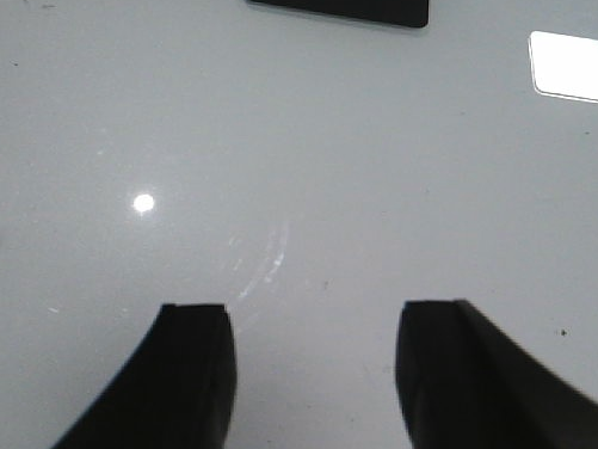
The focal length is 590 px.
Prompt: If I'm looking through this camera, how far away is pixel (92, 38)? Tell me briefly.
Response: Roughly 46.6 centimeters from the viewpoint.

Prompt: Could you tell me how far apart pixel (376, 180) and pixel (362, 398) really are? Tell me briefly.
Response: ~15.2 centimeters

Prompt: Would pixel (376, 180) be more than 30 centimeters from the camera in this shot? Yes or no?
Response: Yes

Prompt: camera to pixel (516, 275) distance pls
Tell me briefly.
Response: I'd say 38.9 centimeters.

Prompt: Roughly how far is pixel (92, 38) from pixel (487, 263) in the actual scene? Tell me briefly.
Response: Close to 34.6 centimeters.

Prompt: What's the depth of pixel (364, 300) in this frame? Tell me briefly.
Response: 37.2 centimeters.

